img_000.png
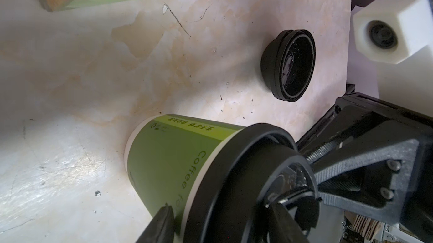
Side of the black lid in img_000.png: right.
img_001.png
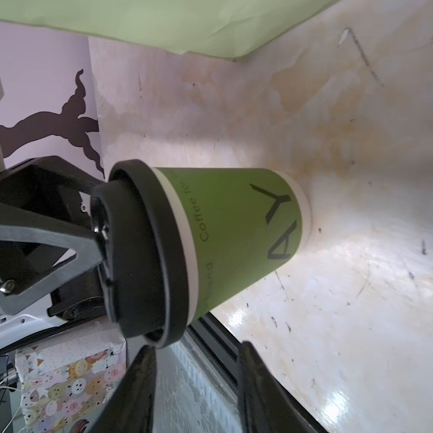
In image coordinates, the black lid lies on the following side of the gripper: left.
